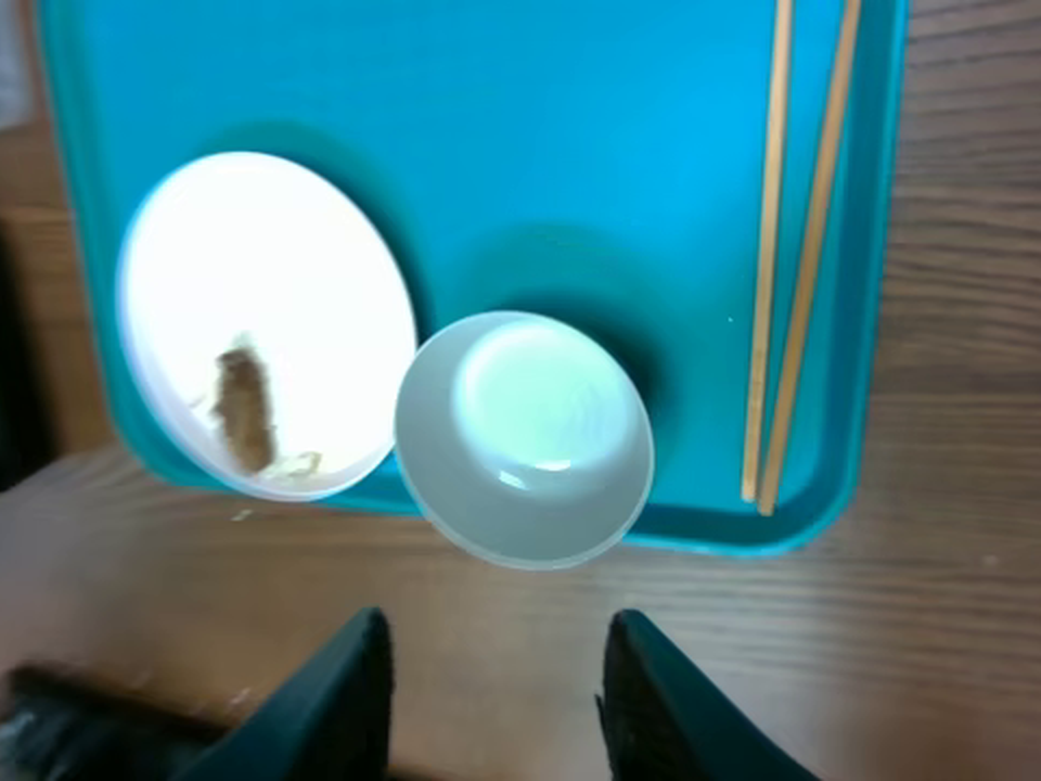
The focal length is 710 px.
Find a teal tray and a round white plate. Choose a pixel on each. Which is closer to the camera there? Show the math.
Teal tray: pixel (536, 131), depth ≈ 31.8 cm
Round white plate: pixel (256, 263), depth ≈ 37.9 cm
Compare the depths: 31.8 < 37.9
Closer: teal tray
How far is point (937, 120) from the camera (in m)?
0.267
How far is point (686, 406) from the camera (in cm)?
32.9
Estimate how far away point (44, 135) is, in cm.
42.1
